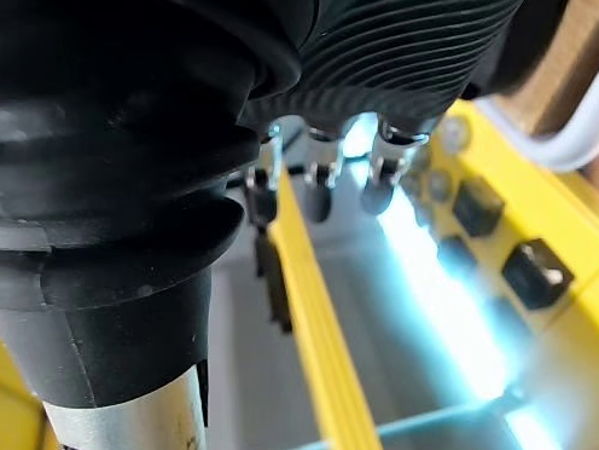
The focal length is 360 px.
Camera distance of pixel [388, 130]? Tell me briefly.
About 142 mm from the camera.
How far does the camera sit from pixel [121, 186]? Tell me briefly.
52 mm or so.
Looking at this photo, what's the depth of pixel [151, 231]? Tell me briefly.
The depth is 60 mm.
